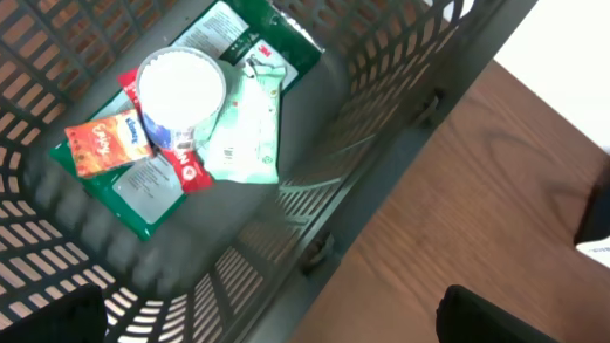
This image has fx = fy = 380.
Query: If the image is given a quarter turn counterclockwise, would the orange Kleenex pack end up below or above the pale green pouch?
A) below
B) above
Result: A
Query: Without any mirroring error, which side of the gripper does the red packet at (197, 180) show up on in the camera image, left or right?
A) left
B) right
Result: A
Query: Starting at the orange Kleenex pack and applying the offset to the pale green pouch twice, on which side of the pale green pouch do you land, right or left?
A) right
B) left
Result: A
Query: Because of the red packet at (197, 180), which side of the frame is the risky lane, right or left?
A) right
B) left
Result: B
